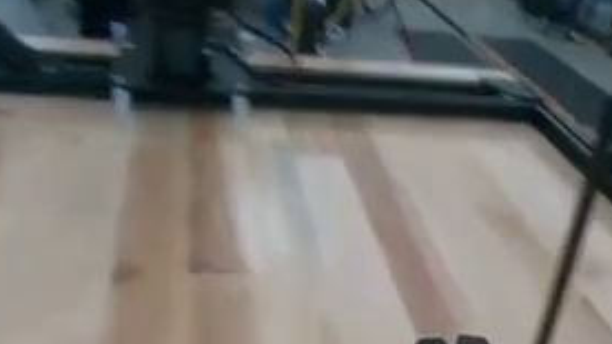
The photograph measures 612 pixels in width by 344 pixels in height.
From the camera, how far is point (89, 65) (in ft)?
2.32

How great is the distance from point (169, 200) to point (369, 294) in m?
0.17

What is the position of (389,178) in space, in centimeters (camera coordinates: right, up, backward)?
(6.9, -0.7, -59.3)

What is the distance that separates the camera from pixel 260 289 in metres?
0.44

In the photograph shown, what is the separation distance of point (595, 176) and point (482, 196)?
30.3 cm

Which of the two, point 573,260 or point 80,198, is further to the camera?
point 80,198

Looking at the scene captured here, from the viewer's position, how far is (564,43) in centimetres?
431.7

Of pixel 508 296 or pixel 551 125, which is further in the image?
pixel 551 125

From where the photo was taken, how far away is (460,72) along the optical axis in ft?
2.74

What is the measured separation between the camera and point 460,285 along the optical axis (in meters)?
0.46

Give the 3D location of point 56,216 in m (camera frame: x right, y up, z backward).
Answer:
(-0.164, -0.031, -0.492)

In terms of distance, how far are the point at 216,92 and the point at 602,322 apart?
410 mm

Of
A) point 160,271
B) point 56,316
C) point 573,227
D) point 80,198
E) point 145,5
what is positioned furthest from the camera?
point 145,5

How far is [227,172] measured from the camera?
0.58 m

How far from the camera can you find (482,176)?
61.6 centimetres

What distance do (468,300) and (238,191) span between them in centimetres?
19.7

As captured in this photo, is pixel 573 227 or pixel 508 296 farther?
pixel 508 296

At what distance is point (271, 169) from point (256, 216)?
78mm

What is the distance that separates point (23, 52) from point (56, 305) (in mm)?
352

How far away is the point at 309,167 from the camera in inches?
23.51

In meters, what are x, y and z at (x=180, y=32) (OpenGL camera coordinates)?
(-0.111, 0.124, -0.682)

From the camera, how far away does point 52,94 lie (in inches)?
27.01

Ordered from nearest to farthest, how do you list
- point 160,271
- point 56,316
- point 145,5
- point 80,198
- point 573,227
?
1. point 573,227
2. point 56,316
3. point 160,271
4. point 80,198
5. point 145,5
